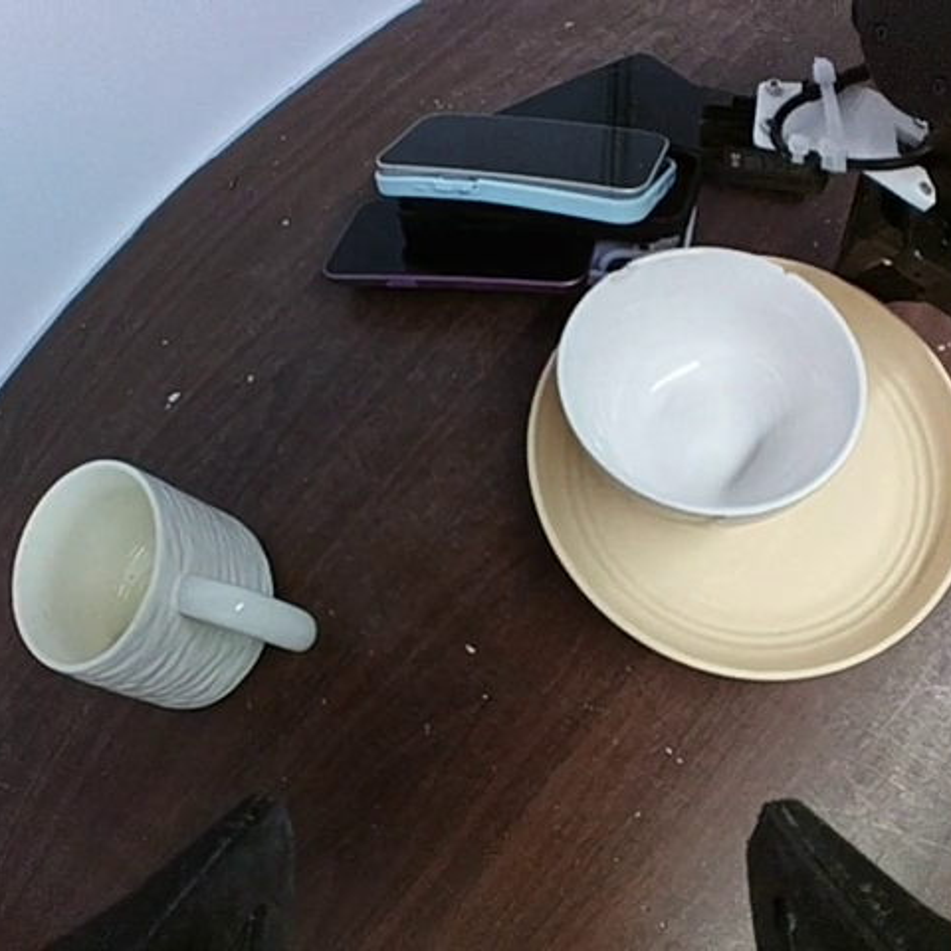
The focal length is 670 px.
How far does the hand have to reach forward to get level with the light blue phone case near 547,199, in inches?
Roughly 10.1 in
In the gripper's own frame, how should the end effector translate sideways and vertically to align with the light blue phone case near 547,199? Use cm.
Right by 1.2 cm, up by 9.3 cm
